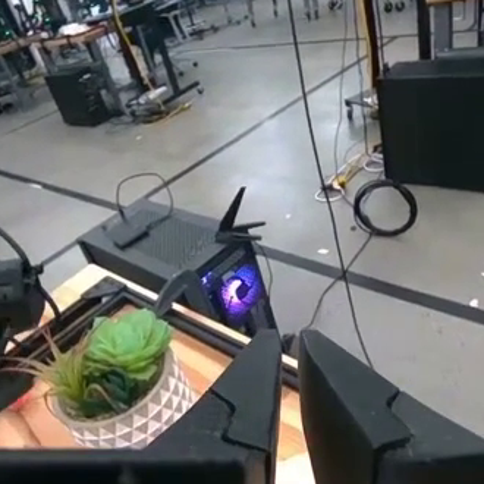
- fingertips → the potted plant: 15.1 in
